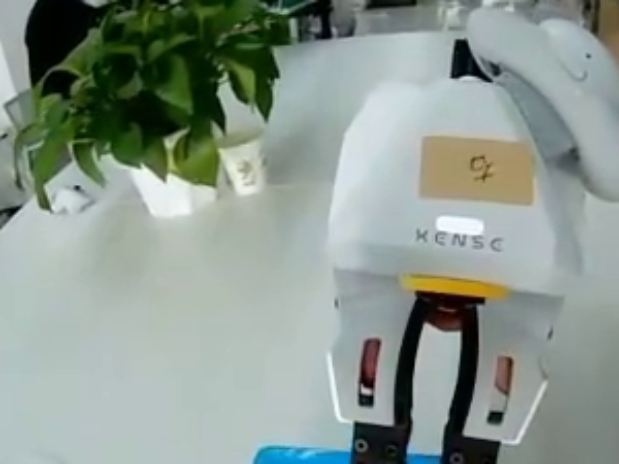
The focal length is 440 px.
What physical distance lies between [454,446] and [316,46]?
5.106 ft

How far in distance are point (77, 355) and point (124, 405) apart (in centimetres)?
11.6

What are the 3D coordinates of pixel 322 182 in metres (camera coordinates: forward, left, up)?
(0.614, -0.018, 0.070)

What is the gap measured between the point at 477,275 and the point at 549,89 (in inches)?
1.98

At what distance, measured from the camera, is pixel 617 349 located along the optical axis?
0.946ft

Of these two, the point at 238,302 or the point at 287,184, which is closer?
the point at 238,302

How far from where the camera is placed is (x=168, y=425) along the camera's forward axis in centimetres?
33.5

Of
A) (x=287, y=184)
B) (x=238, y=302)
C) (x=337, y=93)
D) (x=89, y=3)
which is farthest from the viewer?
(x=89, y=3)

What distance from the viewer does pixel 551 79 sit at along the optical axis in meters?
0.09

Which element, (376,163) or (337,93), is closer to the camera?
(376,163)

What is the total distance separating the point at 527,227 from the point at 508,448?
242 millimetres

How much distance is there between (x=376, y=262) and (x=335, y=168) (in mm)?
551

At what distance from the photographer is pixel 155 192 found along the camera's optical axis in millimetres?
611

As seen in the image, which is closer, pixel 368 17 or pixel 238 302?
pixel 238 302

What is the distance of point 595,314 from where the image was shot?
1.069 ft

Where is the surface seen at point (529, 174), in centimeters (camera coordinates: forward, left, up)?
(8.8, -4.8, 1.4)

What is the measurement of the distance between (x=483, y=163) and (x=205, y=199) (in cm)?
57.4

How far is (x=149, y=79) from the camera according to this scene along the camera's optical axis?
437mm

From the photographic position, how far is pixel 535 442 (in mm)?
250

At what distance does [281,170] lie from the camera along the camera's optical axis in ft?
2.21

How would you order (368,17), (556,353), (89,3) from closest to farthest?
(556,353)
(89,3)
(368,17)

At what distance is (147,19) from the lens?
0.49 m

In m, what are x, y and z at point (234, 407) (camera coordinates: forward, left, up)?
(0.339, 0.067, -0.142)
